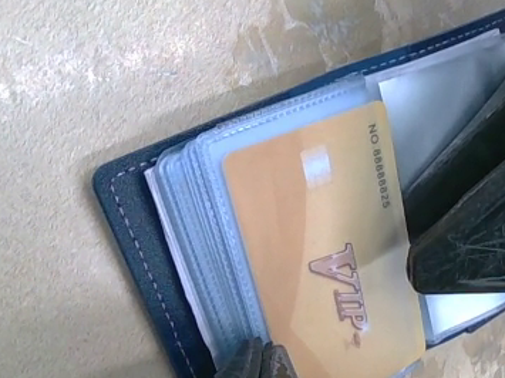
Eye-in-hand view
The card holder near (x=120, y=184): which way does the gold credit card near (x=313, y=191) have to move to get there, right or left? left
Does moving the gripper forward 40mm result in the fingertips stopping short of the card holder near (x=120, y=184)? no
Would a 20mm advance of the gripper leave its fingertips short of the spot where they're even with the gold credit card near (x=313, y=191)? yes
